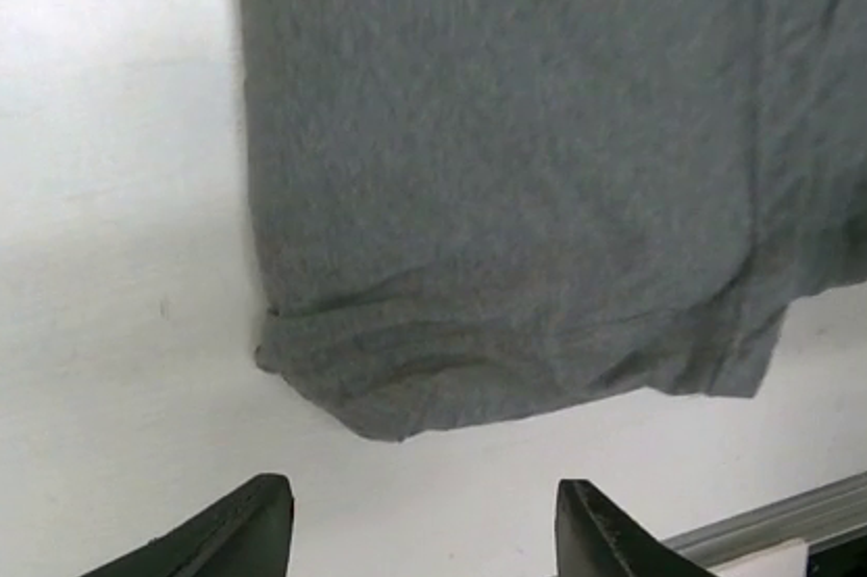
how far till the fingertips are even with the grey fabric at x=563, y=130
Answer in m. Number only.
0.195

Relative to the gripper, how far over to the left or right is the grey fabric at x=563, y=130? Answer in m.
right: 0.047

